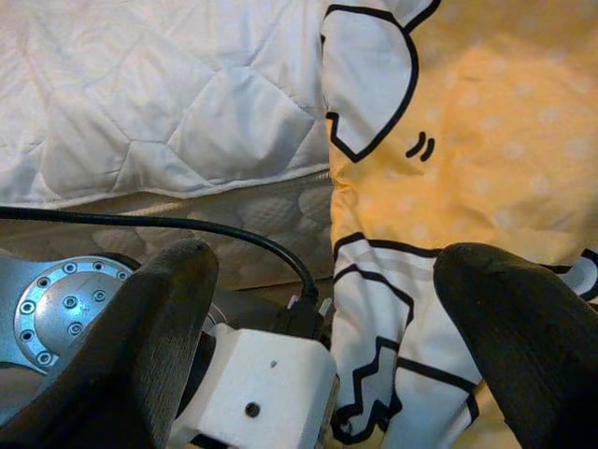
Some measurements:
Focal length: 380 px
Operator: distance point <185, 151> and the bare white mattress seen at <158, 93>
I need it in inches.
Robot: Looks like 2.5 inches.
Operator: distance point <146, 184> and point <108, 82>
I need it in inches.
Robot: Looks like 4.5 inches.
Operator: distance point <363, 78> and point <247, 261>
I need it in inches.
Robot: Looks like 11.3 inches.
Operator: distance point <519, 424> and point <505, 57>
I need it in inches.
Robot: Looks like 9.3 inches.
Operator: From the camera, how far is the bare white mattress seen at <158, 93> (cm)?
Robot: Depth: 35.7 centimeters.
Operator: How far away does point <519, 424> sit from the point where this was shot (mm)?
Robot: Maybe 72 millimeters.
